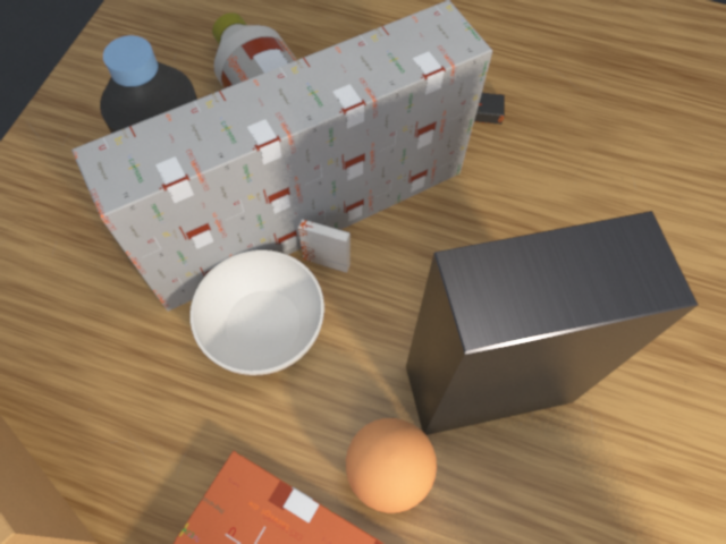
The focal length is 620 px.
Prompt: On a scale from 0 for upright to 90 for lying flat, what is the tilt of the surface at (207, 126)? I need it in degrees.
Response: approx. 90 degrees

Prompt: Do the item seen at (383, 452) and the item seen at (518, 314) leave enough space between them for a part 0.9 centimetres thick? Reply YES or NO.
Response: NO

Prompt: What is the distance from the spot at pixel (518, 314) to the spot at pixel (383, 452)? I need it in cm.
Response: approx. 14.0 centimetres

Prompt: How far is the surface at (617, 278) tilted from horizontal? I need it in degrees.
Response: approx. 0 degrees

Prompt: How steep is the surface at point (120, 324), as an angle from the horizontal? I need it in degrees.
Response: approx. 0 degrees

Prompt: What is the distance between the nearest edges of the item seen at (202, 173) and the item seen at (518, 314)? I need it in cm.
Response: approx. 12.2 centimetres

